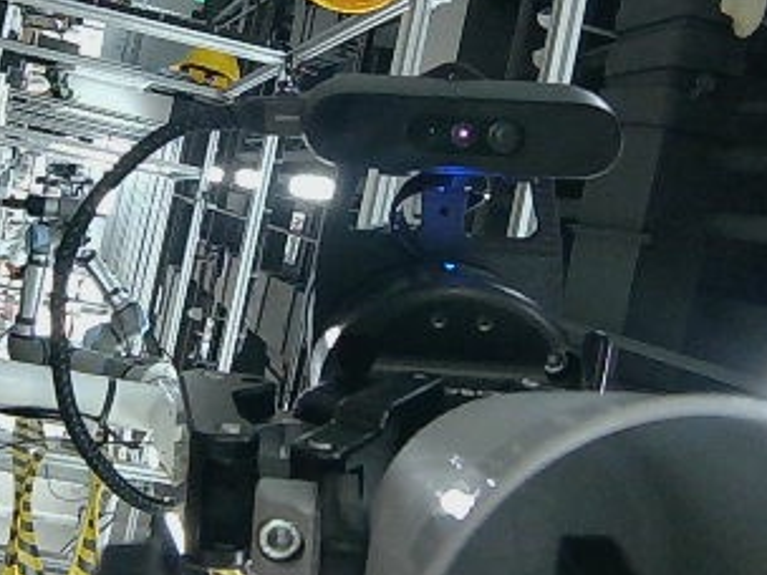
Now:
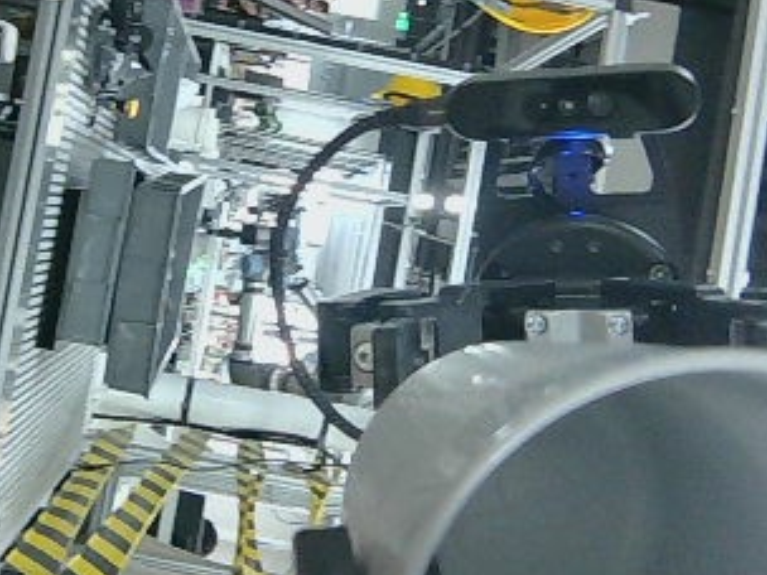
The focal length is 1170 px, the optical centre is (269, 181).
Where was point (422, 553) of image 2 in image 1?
moved
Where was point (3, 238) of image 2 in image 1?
out of view
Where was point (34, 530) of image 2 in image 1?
out of view
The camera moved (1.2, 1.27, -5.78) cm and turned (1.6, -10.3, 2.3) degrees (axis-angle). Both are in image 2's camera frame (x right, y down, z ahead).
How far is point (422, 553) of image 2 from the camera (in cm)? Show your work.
Match in image 1: it moved, so can't triangulate
Estimated depth: about 13.2 cm
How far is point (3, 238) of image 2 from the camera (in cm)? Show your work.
Match in image 1: out of view, so can't triangulate
Estimated depth: about 187.2 cm
